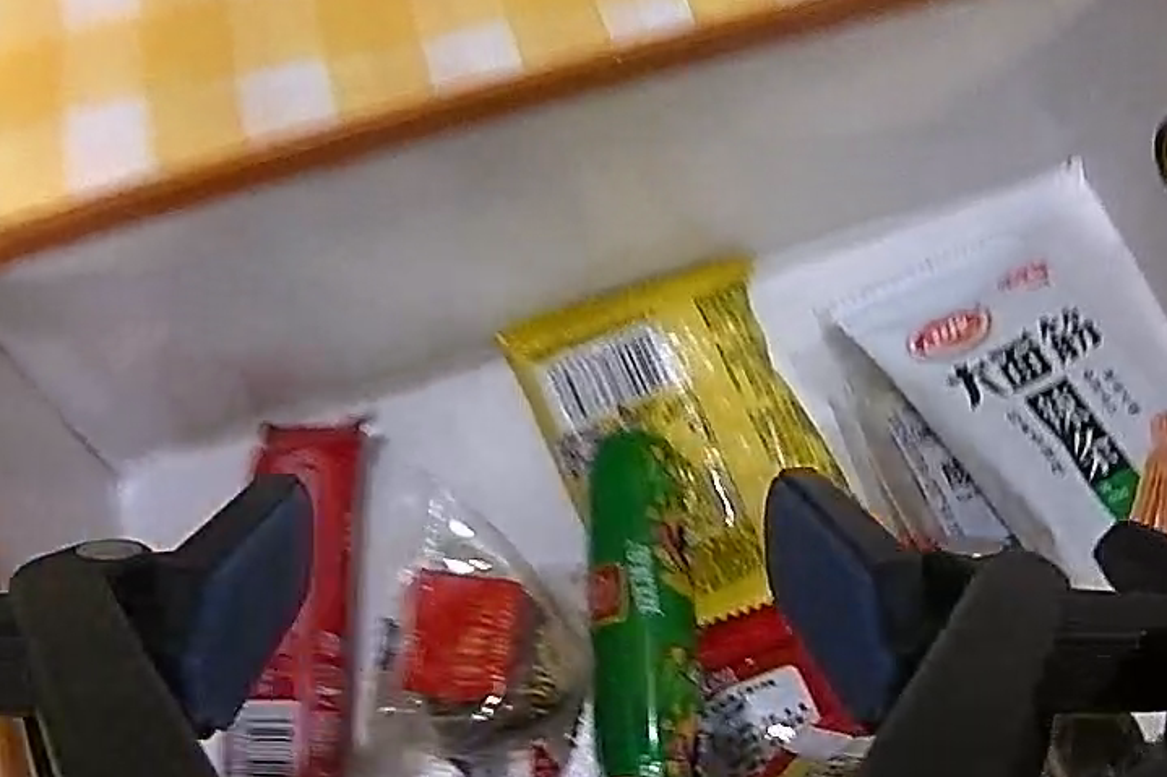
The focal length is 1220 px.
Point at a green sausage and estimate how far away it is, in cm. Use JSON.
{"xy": [635, 489], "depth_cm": 26.7}
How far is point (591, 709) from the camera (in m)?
0.246
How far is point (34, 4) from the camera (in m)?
0.372
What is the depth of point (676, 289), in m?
0.305
